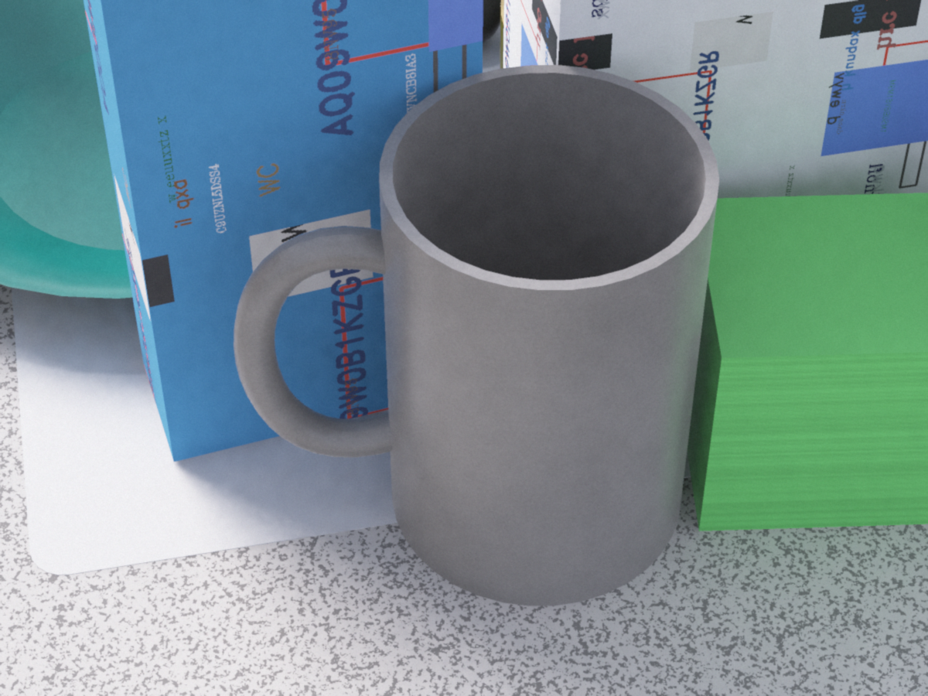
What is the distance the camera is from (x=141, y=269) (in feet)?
1.652

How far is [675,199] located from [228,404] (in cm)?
13.3

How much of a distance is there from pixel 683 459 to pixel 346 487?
0.301ft

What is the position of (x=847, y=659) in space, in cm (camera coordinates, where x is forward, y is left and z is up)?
(50.6, -9.5, -7.7)

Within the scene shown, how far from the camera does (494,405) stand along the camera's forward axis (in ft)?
1.527

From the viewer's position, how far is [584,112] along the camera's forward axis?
1.620 ft

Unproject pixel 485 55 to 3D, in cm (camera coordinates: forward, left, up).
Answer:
(67.1, -0.7, 9.6)

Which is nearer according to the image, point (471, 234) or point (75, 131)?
point (471, 234)

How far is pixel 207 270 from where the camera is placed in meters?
0.504

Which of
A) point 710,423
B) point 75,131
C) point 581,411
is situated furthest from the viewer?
point 75,131

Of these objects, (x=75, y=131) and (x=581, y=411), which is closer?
(x=581, y=411)

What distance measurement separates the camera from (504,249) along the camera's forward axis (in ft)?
1.729

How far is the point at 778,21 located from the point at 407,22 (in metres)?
0.093

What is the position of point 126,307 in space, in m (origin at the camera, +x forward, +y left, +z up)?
(0.591, 0.097, 0.012)

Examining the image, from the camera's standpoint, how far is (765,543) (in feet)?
1.743

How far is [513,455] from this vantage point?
18.75 inches

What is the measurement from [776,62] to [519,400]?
0.373ft

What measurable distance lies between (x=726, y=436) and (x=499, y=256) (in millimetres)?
75

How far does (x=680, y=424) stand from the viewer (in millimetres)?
496

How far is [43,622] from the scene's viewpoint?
0.514 metres

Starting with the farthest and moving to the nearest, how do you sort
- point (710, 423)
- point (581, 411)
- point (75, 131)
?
point (75, 131) > point (710, 423) > point (581, 411)

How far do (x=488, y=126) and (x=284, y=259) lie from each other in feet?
0.207

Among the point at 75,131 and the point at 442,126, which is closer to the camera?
the point at 442,126
